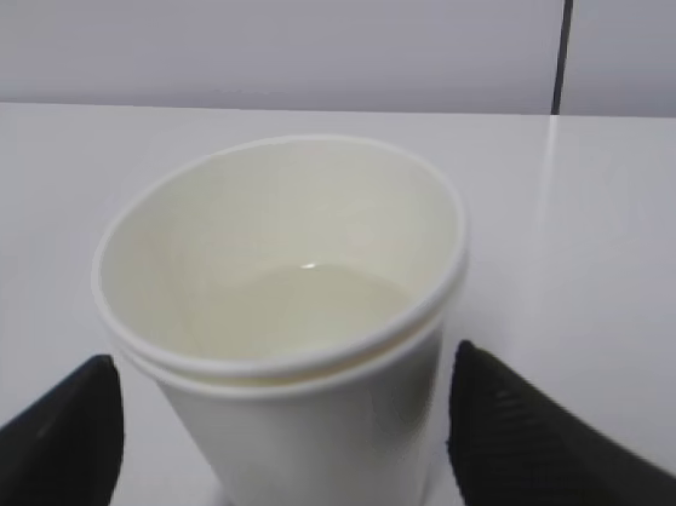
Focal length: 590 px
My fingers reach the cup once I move 0 millimeters to the left, 4 millimeters up and 45 millimeters forward.
